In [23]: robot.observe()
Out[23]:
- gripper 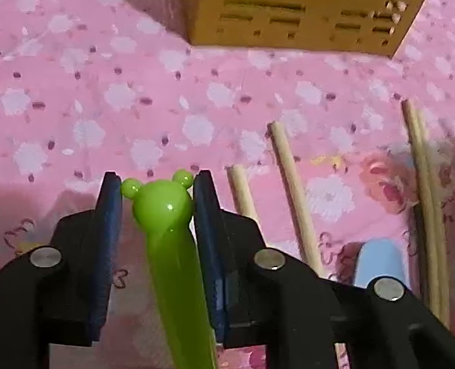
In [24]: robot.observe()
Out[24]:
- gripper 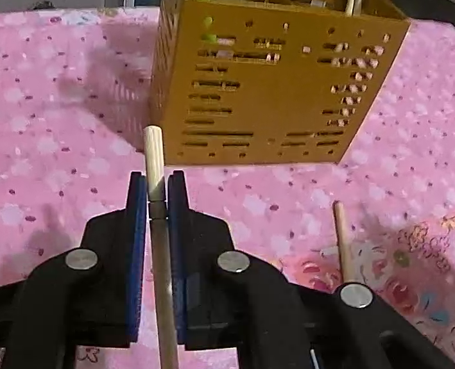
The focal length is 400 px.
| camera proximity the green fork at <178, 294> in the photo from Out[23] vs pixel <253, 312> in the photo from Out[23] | Pixel <253, 312> in the photo from Out[23] |
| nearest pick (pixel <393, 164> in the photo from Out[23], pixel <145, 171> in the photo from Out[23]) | Pixel <145, 171> in the photo from Out[23] |
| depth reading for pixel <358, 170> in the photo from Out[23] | 20.1 centimeters |
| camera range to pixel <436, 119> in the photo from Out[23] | 23.6 centimeters |
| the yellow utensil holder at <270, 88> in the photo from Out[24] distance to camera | 23.8 centimeters |
